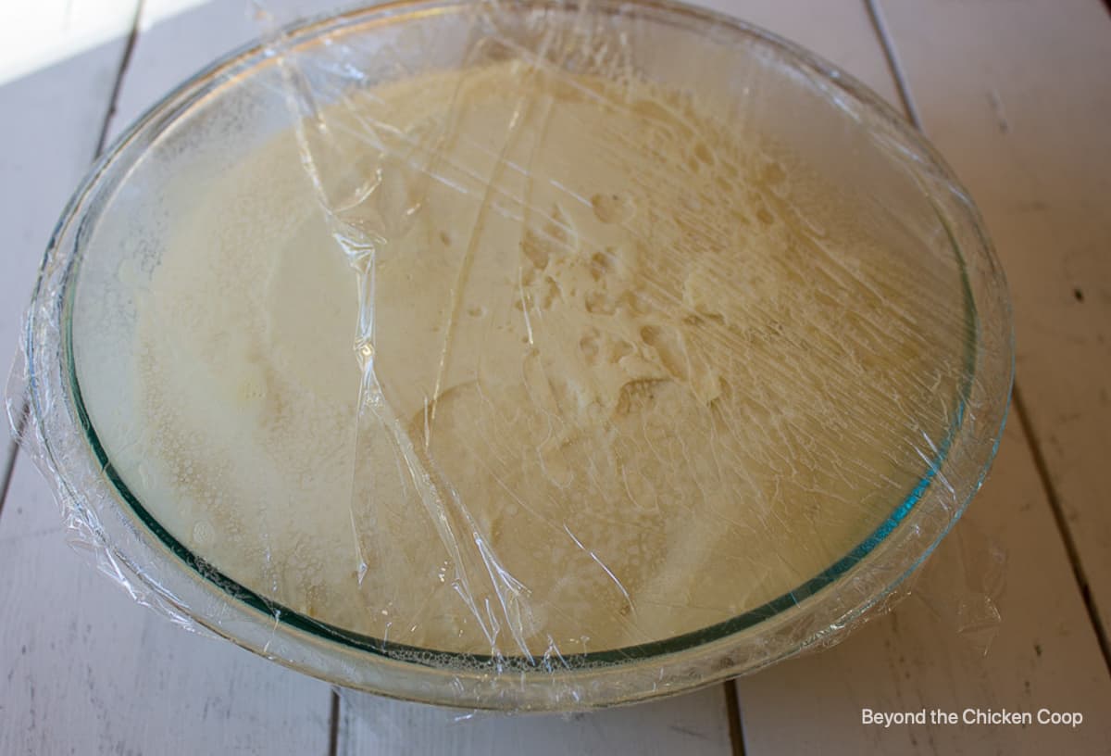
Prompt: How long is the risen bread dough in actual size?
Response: approximately 21.5 cm

